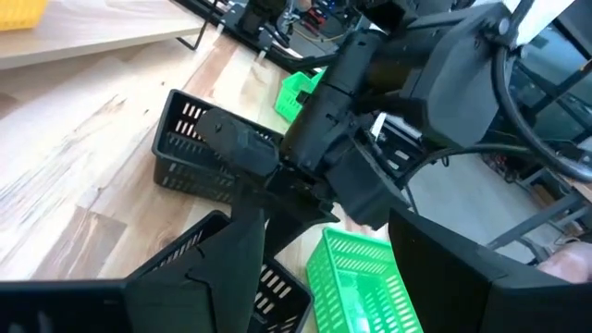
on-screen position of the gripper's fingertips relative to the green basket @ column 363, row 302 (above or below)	above
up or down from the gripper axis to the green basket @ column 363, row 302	down
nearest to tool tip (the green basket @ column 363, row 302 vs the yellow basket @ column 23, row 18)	the green basket
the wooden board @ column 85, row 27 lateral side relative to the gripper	left
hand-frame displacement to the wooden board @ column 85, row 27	24.8 centimeters to the left / 9.2 centimeters up / 26.6 centimeters forward
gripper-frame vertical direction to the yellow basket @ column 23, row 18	up
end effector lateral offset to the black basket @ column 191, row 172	11.3 centimeters to the left
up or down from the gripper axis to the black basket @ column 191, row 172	down
